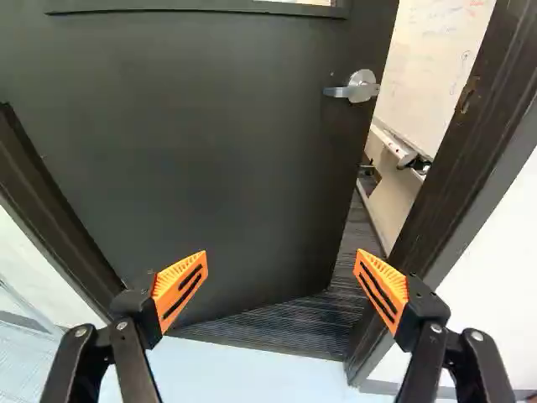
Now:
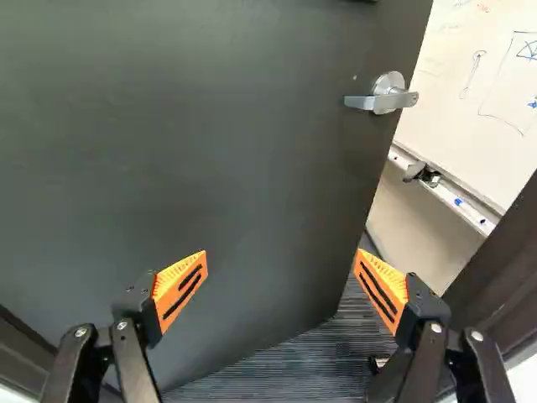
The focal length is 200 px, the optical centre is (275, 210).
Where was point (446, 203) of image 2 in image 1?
hidden
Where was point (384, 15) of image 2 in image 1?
[353, 28]
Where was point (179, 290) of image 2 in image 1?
on the gripper
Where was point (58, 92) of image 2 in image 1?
[135, 81]
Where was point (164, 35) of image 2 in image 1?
[198, 48]
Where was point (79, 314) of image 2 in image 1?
[128, 237]
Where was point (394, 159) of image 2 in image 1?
[396, 151]
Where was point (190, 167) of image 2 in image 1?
[209, 135]
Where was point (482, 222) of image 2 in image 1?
hidden
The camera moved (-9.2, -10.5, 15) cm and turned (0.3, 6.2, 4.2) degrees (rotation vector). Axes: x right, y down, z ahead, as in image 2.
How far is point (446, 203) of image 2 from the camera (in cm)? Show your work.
Match in image 1: hidden, so can't triangulate
Depth by eye: about 70.4 cm
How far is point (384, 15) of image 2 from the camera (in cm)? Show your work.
Match in image 1: (353, 28)
Lens distortion: too large to triangulate
Depth by eye: about 34.9 cm
